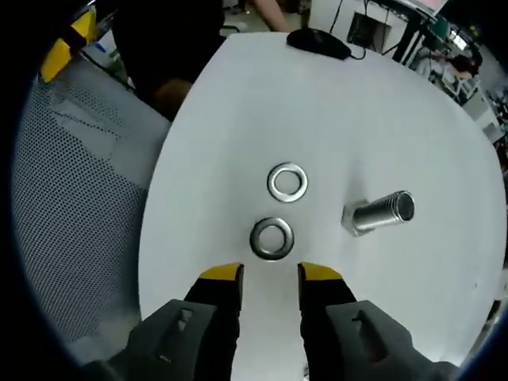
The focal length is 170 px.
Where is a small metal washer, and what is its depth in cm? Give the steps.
Location: (286, 167)
Edges: (267, 182), (307, 182)
Size in pixels = 307 - 267 = 40 px
Real size: about 3.5 cm
Depth = focal length * real size / size in pixels = 170 * 3.5 / 40 = 14.9 cm
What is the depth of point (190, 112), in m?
0.179
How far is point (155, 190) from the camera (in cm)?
15.6
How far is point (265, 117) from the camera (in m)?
0.166
